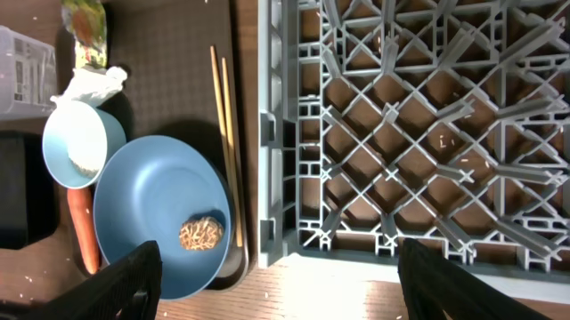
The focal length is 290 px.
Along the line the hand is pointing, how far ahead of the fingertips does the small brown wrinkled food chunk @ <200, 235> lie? Approximately 21.4 centimeters.
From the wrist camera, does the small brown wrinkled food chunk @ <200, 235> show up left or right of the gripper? Left.
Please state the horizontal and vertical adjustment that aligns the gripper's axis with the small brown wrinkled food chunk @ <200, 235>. 10.2 centimeters to the left; 16.4 centimeters down.
